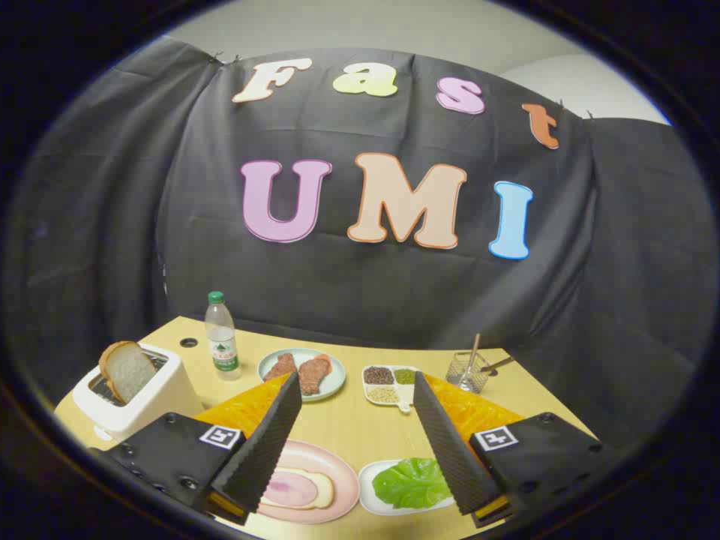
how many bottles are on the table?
There is one bottle on the table.

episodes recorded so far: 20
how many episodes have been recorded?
20 episodes

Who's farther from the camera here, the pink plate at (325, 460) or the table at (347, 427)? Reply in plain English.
That would be the table.

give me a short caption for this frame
Gripper over a sandwich-making setup

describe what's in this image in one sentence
A two-jaw gripper reaches over a wooden table set with food, a toaster and a bottle, in front of a black curtain decorated with colorful letters.

